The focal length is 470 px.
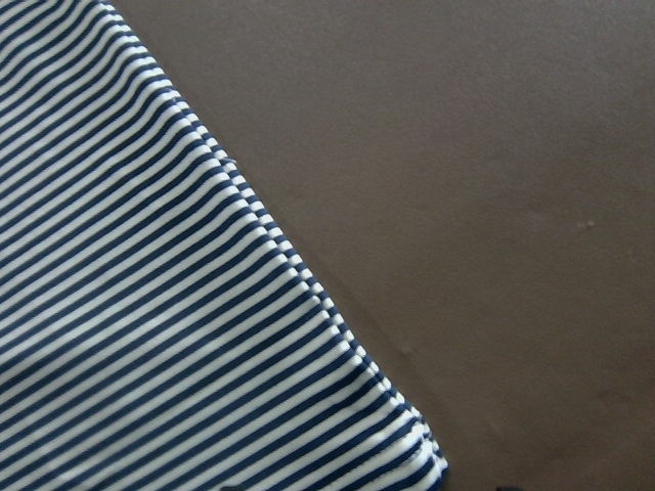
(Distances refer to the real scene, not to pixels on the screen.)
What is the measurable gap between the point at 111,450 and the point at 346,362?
9.2cm

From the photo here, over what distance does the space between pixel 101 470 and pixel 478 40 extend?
0.688ft

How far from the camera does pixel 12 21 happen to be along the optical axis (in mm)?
206

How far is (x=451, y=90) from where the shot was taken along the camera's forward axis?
175mm

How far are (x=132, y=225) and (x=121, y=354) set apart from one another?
0.049 metres

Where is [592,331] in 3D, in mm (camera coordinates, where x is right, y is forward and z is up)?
(87, 157, -29)

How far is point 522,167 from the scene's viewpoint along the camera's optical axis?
0.550ft

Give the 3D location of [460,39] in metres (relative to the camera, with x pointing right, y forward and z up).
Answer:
(0.049, 0.178, 0.077)

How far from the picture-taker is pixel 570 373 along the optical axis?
0.156m

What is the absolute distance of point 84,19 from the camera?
0.200m

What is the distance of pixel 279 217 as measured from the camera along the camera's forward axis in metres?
0.177

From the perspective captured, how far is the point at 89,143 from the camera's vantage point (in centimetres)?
19.2

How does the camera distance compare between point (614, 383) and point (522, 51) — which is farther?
point (522, 51)

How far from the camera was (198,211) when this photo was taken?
0.180m

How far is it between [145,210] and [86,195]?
0.088ft

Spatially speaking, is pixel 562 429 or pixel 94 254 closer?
pixel 562 429

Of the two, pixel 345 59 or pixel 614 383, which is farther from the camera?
pixel 345 59

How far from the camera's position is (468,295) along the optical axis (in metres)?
0.164

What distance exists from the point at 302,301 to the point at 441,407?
60mm

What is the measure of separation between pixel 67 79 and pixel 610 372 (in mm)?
235

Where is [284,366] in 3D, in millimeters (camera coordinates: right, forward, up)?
(-16, 167, -43)
